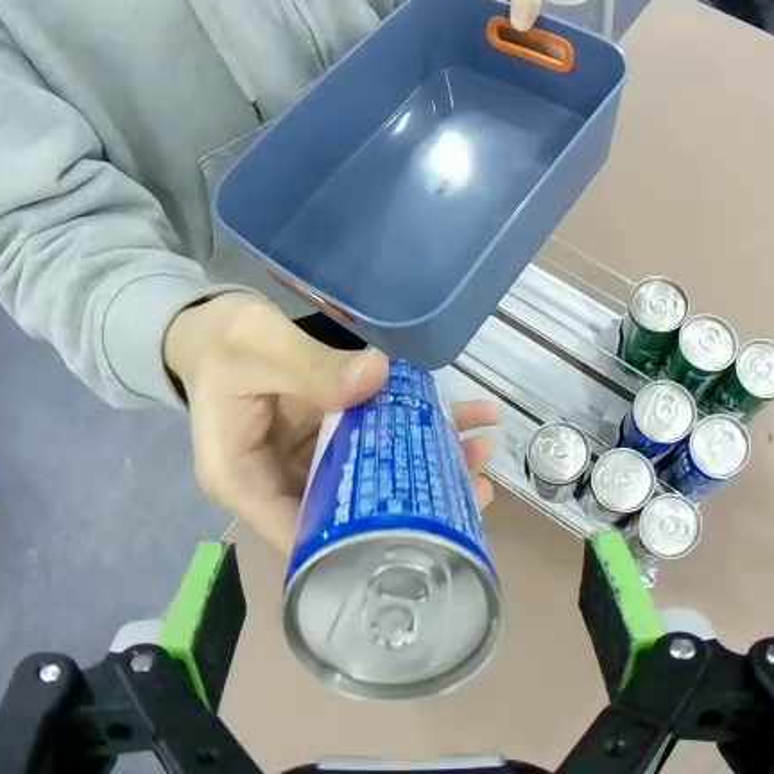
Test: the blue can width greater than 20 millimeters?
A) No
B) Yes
B
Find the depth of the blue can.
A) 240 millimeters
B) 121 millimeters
B
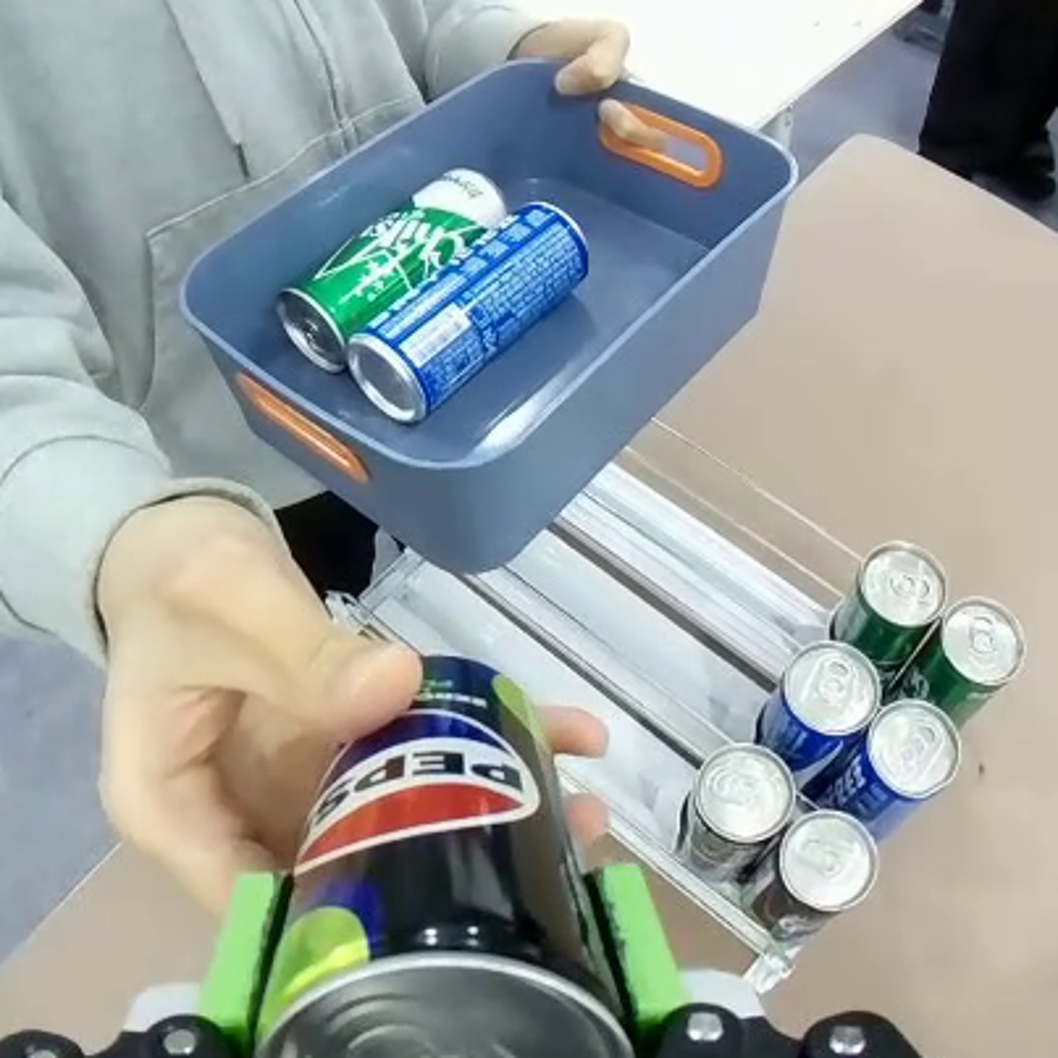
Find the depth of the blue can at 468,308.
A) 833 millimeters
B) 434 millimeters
B
